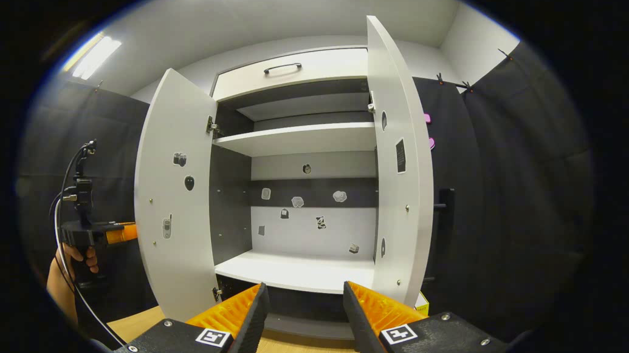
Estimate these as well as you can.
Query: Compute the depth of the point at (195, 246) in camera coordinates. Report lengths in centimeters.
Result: 43 centimeters
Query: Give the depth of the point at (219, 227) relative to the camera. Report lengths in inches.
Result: 23 inches
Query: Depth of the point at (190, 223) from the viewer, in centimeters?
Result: 43 centimeters
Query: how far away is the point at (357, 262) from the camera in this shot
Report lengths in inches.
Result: 25 inches
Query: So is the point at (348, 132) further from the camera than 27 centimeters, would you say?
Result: yes
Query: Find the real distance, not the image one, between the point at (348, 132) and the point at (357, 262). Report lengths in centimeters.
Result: 51 centimeters
